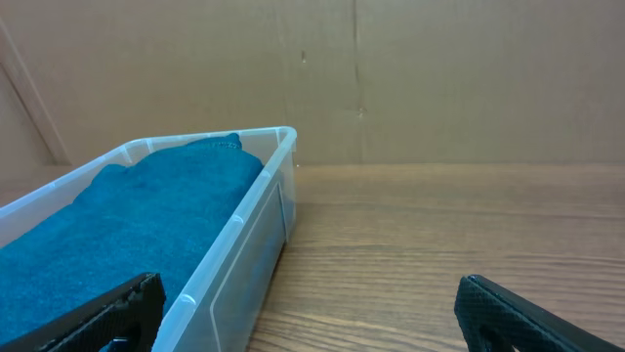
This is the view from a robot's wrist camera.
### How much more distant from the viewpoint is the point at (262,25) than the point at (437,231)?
~17.5cm

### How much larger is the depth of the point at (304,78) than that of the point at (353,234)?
~17.9cm

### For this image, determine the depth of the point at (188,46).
~64.9cm

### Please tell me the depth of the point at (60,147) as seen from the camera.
~88.1cm

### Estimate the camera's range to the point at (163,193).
~32.9cm

